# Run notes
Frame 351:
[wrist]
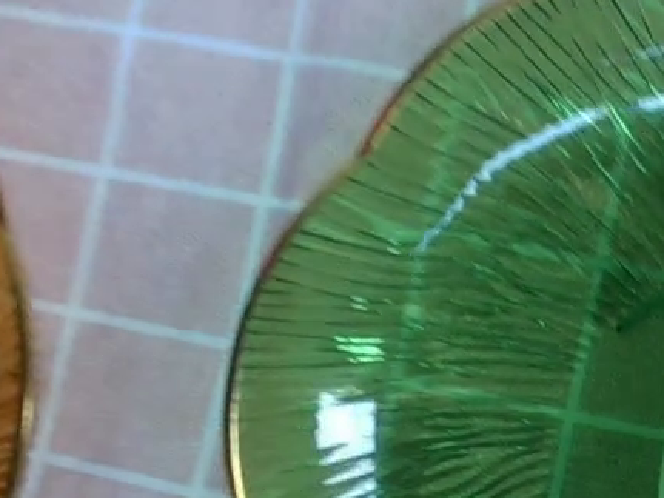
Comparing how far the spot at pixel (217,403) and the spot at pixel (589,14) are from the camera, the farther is the spot at pixel (217,403).
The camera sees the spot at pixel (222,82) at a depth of 39 centimetres.
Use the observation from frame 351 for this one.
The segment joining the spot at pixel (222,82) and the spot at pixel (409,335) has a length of 9 centimetres.
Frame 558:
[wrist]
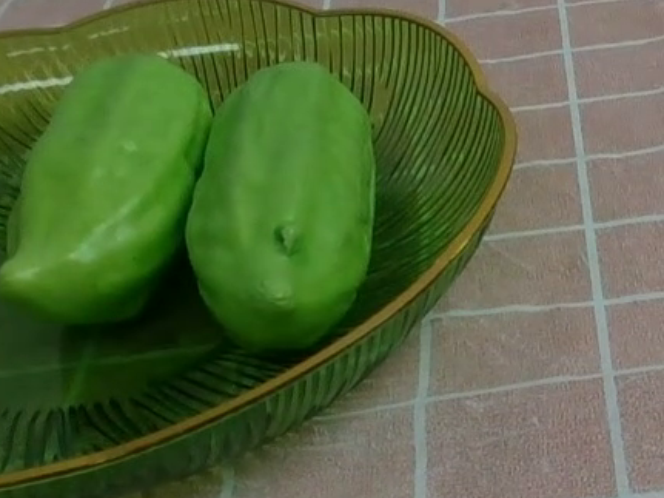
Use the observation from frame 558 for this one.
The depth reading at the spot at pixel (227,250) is 37 centimetres.
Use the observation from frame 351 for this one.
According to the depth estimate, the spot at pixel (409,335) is 35 centimetres from the camera.
